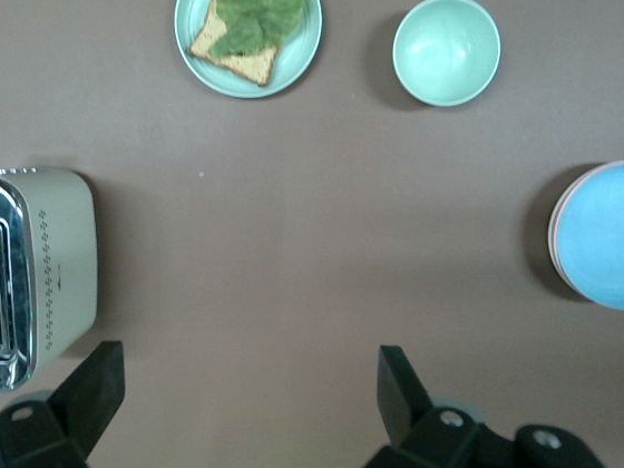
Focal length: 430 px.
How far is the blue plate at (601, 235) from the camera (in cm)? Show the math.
Physical size ~ 17.6 cm
Edges: (589, 171), (589, 300)
Size in pixels = 300 - 171 = 129 px
Depth = focal length * physical size / size in pixels = 430 * 17.6 / 129 = 58.7 cm
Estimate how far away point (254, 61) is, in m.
0.584
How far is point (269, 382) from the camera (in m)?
0.654
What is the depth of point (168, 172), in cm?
62.7
